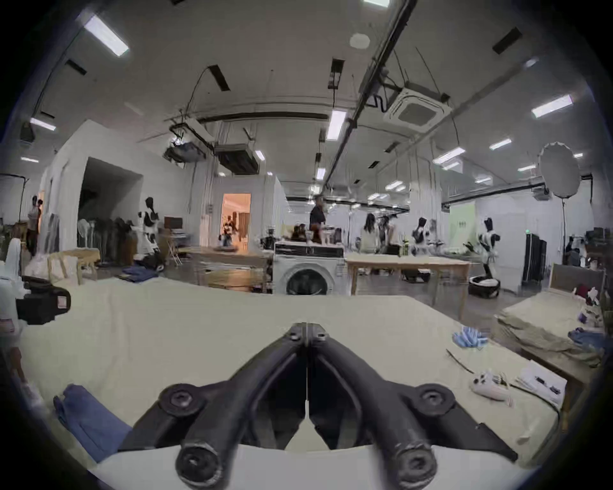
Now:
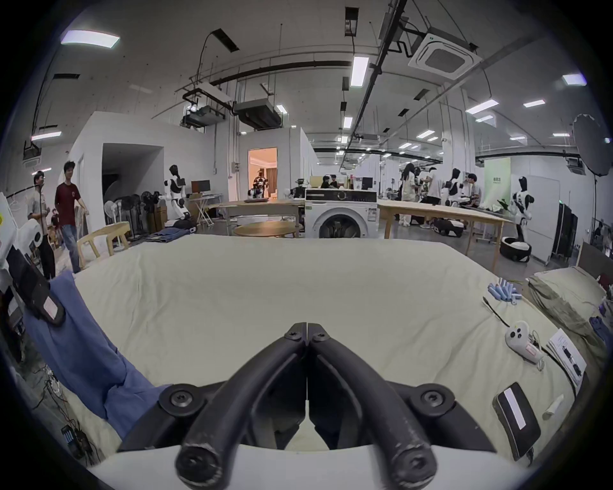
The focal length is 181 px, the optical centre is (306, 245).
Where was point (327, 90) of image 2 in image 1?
[304, 141]
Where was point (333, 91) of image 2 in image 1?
[310, 142]
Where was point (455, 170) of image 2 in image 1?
[421, 219]
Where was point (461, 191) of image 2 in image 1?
[427, 238]
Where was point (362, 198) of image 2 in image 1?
[329, 253]
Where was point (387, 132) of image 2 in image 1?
[358, 184]
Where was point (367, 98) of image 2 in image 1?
[341, 150]
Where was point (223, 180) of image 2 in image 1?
[196, 219]
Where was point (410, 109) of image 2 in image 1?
[381, 161]
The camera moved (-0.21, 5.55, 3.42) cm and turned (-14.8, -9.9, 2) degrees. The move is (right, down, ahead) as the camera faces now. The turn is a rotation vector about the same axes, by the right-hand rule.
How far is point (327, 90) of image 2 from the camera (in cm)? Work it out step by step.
Same point in image 1: (304, 141)
Lens distortion: too large to triangulate
Depth ≈ 555.4 cm
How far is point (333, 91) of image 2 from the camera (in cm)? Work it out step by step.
Same point in image 1: (310, 142)
Lens distortion: too large to triangulate
Depth ≈ 562.2 cm
